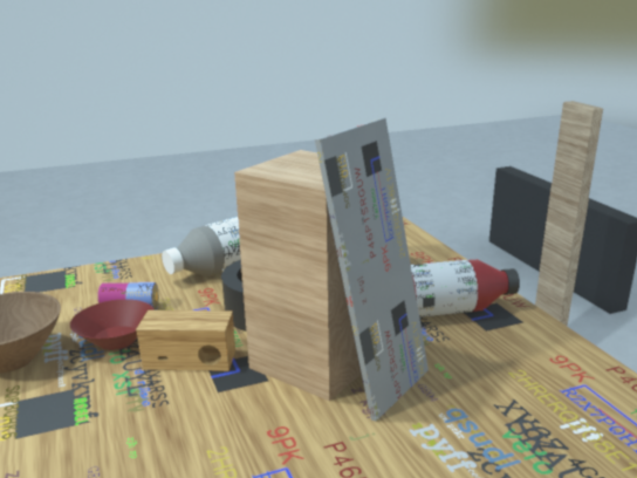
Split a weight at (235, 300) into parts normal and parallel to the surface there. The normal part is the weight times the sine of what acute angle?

approx. 0°

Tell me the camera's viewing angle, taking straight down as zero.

approx. 68°

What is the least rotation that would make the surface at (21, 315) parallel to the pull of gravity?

approx. 35°

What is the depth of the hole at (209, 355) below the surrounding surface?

approx. 1.7 centimetres

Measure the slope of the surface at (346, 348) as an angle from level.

approx. 90°

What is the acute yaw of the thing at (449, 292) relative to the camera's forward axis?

approx. 80°

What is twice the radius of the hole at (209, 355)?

approx. 2.3 centimetres

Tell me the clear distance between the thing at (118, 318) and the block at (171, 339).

approx. 0.5 centimetres

